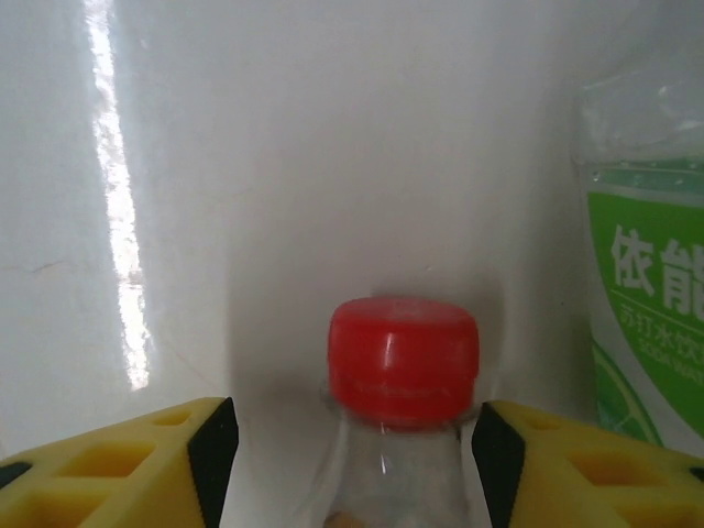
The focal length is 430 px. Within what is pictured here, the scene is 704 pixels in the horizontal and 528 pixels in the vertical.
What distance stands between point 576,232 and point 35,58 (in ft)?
0.419

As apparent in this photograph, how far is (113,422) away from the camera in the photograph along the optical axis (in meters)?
0.113

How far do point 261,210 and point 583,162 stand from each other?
7.6 cm

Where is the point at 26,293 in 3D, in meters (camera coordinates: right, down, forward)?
(-0.078, 0.007, 0.103)

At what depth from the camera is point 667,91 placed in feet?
0.324

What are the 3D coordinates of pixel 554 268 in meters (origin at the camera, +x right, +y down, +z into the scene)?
(0.051, 0.001, 0.107)

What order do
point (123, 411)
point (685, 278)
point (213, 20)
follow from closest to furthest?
1. point (685, 278)
2. point (213, 20)
3. point (123, 411)

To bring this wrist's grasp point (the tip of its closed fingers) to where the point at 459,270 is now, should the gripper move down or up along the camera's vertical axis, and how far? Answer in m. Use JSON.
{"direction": "up", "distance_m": 0.032}

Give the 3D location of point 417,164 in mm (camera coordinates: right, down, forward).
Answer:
(16, -23, 99)

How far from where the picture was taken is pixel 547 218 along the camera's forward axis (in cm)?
10.4

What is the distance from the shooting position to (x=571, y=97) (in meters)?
0.097

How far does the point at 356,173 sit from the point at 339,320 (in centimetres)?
3.4

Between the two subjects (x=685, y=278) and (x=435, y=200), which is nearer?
(x=685, y=278)

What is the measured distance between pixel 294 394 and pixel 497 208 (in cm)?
6.9

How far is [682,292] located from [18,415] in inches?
5.89

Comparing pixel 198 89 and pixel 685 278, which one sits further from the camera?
pixel 198 89

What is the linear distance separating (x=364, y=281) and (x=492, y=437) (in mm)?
44

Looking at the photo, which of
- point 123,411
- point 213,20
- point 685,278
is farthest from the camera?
point 123,411

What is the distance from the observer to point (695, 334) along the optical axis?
6.7 centimetres

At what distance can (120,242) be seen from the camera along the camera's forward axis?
0.101 meters

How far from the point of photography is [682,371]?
2.82 inches

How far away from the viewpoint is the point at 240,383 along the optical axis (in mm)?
111

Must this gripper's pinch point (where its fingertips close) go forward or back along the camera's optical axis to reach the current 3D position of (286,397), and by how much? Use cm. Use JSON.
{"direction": "forward", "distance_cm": 1.9}

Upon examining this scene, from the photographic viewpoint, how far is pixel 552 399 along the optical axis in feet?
0.385

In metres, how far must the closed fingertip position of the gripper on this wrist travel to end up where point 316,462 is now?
0.034

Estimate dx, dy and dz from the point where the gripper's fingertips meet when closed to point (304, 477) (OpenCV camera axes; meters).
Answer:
(-0.014, 0.026, 0.026)
